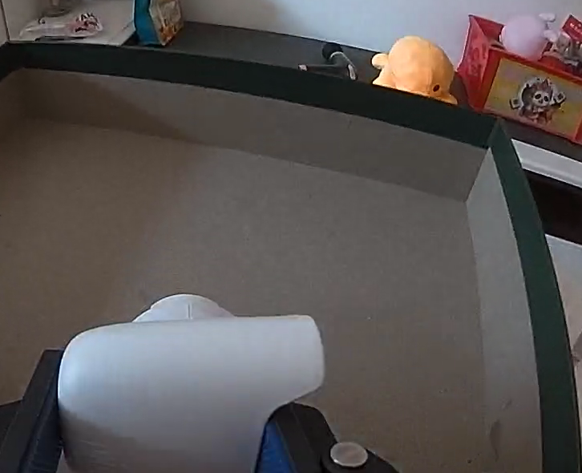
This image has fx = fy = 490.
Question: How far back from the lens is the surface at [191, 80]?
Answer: ~9.7 inches.

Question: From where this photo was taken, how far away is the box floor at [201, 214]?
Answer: ~9.1 inches.

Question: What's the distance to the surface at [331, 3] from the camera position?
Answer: ~44.7 inches.

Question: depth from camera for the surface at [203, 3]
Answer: ~45.9 inches.

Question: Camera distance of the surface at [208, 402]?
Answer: ~3.5 inches.

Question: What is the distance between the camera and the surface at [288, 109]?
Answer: ~9.8 inches.

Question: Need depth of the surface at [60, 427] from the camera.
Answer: ~3.4 inches.

